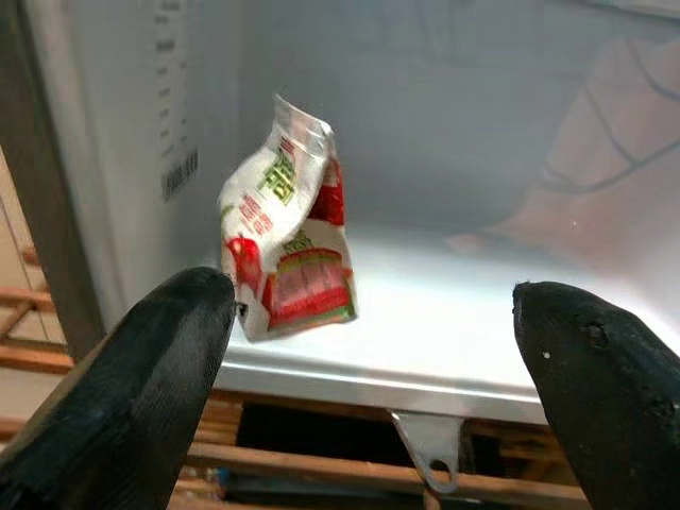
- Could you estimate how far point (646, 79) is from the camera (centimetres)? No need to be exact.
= 32
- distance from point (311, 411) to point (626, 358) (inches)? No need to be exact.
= 8
